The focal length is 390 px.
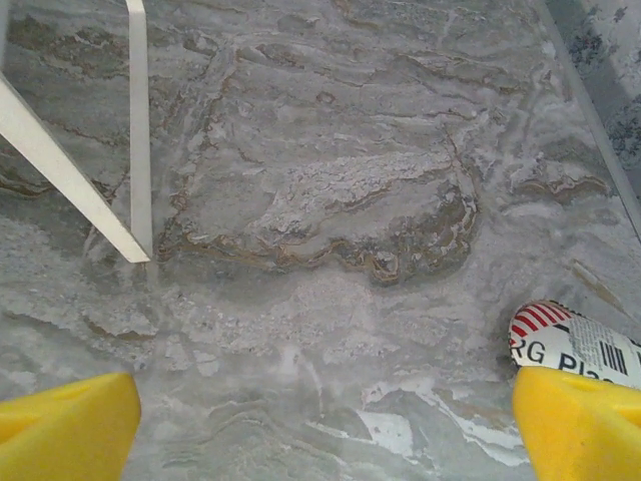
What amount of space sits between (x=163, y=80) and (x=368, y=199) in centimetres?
17.1

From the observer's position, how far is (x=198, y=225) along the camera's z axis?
24.7 cm

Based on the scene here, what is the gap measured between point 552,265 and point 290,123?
8.49 inches

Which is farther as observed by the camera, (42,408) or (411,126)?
(411,126)

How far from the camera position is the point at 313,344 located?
0.763 ft

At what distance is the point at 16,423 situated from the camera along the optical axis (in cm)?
7.1

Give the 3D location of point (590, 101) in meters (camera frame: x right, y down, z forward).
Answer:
(0.284, -0.147, 0.410)

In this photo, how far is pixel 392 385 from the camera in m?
0.23

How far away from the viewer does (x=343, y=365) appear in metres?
0.23

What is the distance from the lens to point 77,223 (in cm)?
23.4

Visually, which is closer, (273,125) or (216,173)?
(216,173)

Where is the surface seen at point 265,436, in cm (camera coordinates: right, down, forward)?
(-3.0, 10.6, 21.1)

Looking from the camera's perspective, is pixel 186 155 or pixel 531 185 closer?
pixel 186 155

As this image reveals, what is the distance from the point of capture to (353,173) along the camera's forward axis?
0.918 feet

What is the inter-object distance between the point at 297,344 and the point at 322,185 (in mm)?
108

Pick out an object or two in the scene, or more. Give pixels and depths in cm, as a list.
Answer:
- printed packet (571, 346): 22.2 cm
- white shelf leg (138, 120): 26.5 cm

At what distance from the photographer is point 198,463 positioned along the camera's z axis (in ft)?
0.66

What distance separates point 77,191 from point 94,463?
104 mm
